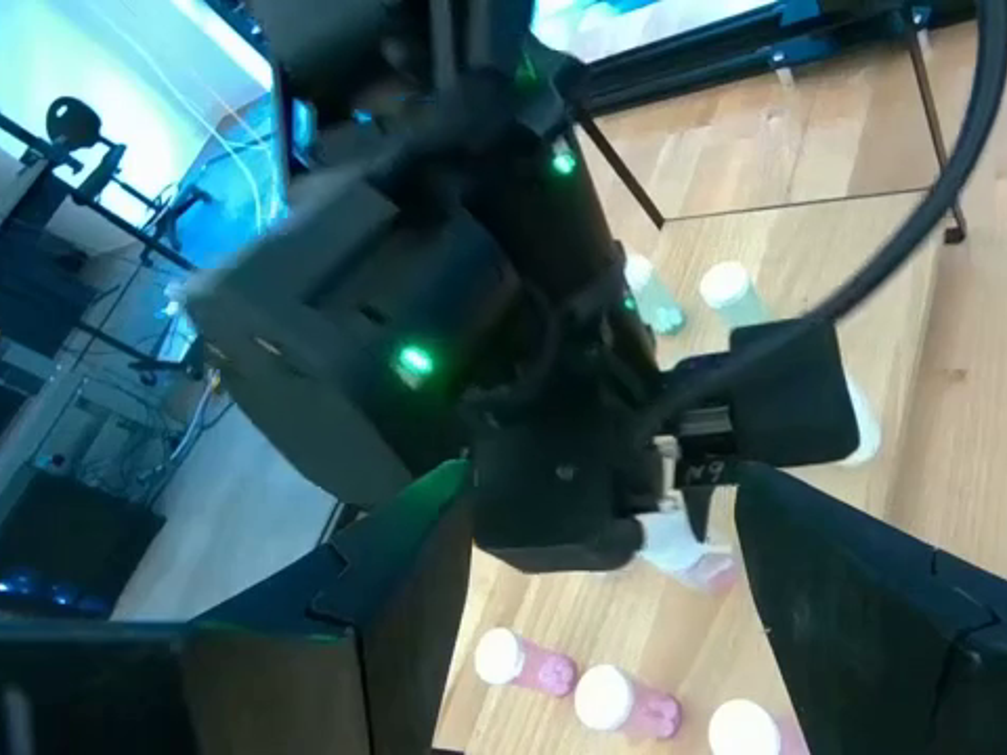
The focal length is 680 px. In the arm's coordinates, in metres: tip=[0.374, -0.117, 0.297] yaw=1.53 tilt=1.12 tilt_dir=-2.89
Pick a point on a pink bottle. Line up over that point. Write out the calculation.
Pink bottle: at (512, 661)
Spot straight below the gripper: below the image
Offset right in the image ≈ -0.155 m
Offset up in the image ≈ 0.056 m
Image right, in the arm's axes = (cos(yaw), sin(yaw)) = (cos(1.53), sin(1.53)) = (0.041, 0.999)
Image up, in the arm's axes = (-sin(yaw), cos(yaw)) = (-0.999, 0.041)
Move = offset right · image right + offset up · image up = -0.155 · (0.041, 0.999) + 0.056 · (-0.999, 0.041) = (-0.062, -0.153) m
New position = tip + move = (0.374, -0.117) + (-0.062, -0.153) = (0.312, -0.270) m
Distance to move = √((-0.062)² + (-0.153)²) = 0.165 m
Already lined up (within 0.02 m)? 0.165 ≥ 0.02, so no
